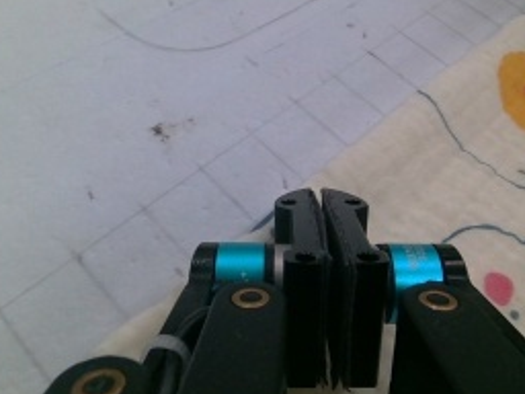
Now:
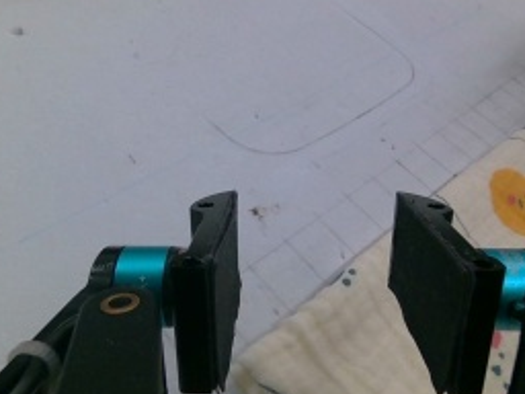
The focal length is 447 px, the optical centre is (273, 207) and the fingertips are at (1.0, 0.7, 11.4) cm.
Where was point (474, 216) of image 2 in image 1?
[473, 119]
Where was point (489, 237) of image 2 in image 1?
[495, 145]
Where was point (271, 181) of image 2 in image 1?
[185, 87]
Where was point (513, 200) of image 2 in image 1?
out of view
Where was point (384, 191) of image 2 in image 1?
[349, 92]
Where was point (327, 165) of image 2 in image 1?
[268, 62]
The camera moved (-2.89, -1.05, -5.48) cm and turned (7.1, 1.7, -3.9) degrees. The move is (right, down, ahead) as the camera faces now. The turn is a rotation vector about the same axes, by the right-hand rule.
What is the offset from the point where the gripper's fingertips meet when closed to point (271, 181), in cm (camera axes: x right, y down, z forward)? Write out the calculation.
Match in image 1: (185, 87)
Lens distortion: small
With the camera's turn undone = (185, 87) rotated by (-7.1, -1.7, 3.9) degrees = (180, 138)
Shift in x = 180 − 271 = -91 px
Pixels from centre = 180 − 273 = -93 px
Depth = (focal length × move right − pixels from centre × move ahead) ÷ shift = (447 × (-2.89) − (-93) × (-5.48)) ÷ (-91) = (-1291.83 − 509.64) ÷ (-91) = -1801.47 ÷ (-91) = 19.8 cm
Right of the camera = (x − centre x) × depth ÷ focal length = (271 − 273) × 19.8 ÷ 447 = -0.1 cm
Down from the camera = (y − centre y) × depth ÷ focal length = (181 − 207) × 19.8 ÷ 447 = -1.2 cm
From the fingertips = (right, down, depth) − fingertips = (-0.1, -1.2, 19.8) − (1.0, 0.7, 11.4) = (-1.1, -1.9, 8.4) cm
Between the fingers? no
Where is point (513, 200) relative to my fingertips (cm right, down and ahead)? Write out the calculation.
Match in image 1: out of view, so can't triangulate
Estimated depth ≈ 20.4 cm
Right of the camera = (x − centre x) × depth ÷ focal length = (513 − 273) × 20.4 ÷ 447 = 11.0 cm
Down from the camera = (y − centre y) × depth ÷ focal length = (200 − 207) × 20.4 ÷ 447 = -0.3 cm
From the fingertips = (right, down, depth) − fingertips = (11.0, -0.3, 20.4) − (1.0, 0.7, 11.4) = (10.0, -1.0, 9.0) cm
Between the fingers? no
